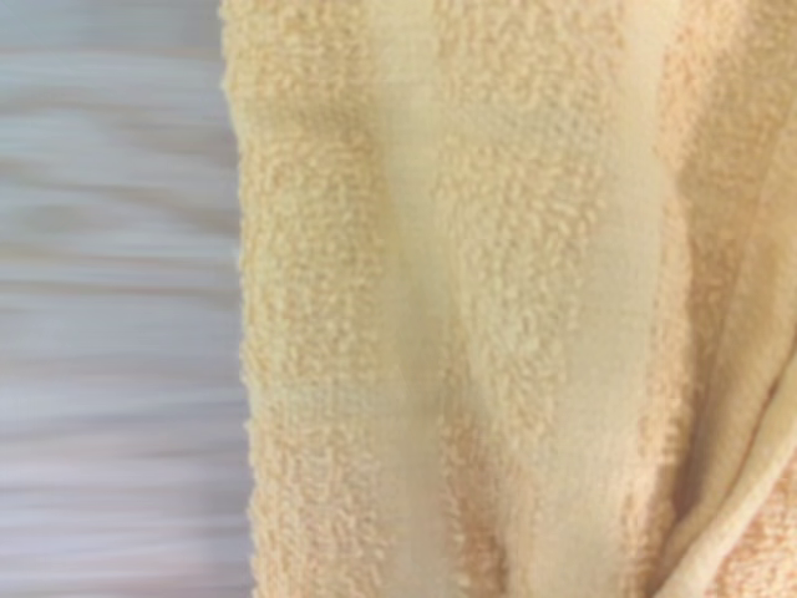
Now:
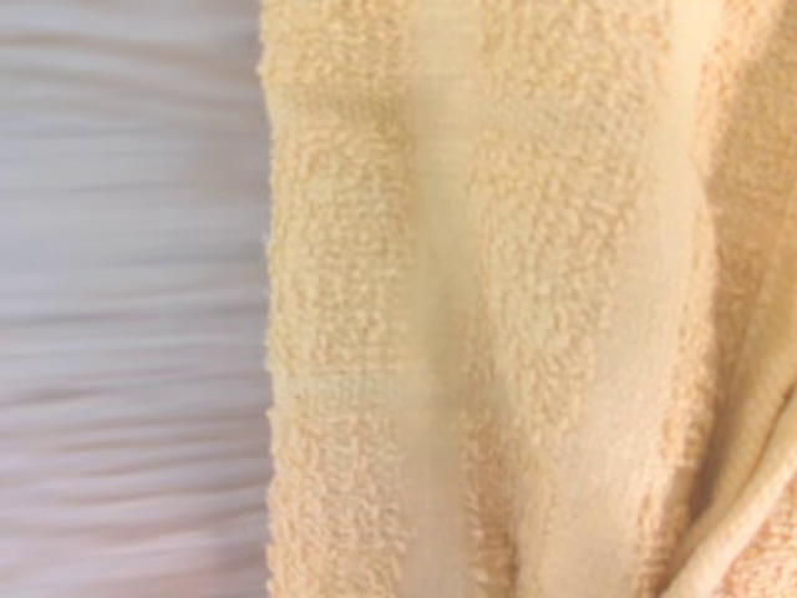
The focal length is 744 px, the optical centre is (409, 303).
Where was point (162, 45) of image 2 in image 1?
out of view
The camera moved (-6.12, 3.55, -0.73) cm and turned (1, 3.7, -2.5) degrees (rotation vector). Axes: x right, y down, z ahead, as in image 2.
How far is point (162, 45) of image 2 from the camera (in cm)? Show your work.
Match in image 1: out of view, so can't triangulate
Depth by eye ≈ 14.7 cm
